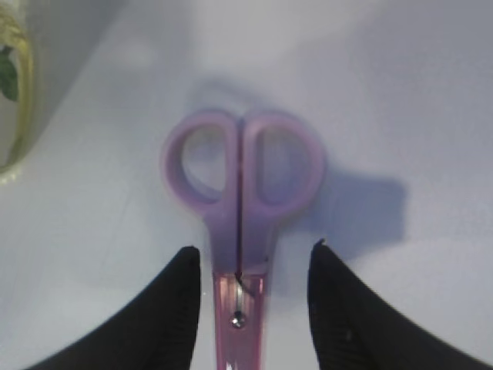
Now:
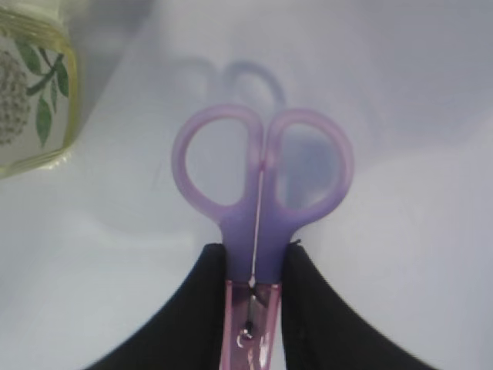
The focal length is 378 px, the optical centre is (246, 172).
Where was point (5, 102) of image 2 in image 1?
out of view
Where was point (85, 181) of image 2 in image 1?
[37, 205]
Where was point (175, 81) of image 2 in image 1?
[156, 90]
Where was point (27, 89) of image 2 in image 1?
out of view
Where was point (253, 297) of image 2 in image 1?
moved
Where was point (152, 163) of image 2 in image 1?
[121, 190]
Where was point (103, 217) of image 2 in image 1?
[57, 251]
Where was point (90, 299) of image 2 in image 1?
[37, 346]
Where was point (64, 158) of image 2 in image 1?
[12, 175]
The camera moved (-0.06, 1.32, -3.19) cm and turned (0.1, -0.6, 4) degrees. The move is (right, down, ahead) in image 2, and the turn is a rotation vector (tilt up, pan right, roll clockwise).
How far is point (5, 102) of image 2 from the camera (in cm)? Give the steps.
In image 1: out of view, so can't triangulate
Depth by eye ≈ 11.2 cm
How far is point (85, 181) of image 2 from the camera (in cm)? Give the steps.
In image 1: (37, 205)
Lens distortion: small
Corrected for the turn = (37, 205) rotated by (-0.1, 0.6, -4) degrees = (45, 220)
Disparity in x = 45 - 85 = -40 px
Pixels from centre = 45 - 246 = -201 px
Depth = (focal length * move right - pixels from centre * move ahead) / disparity = (378 * (-0.06) - (-201) * (-3.19)) / (-40) = (-22.68 - 641.19) / (-40) = -663.87 / (-40) = 16.6 cm
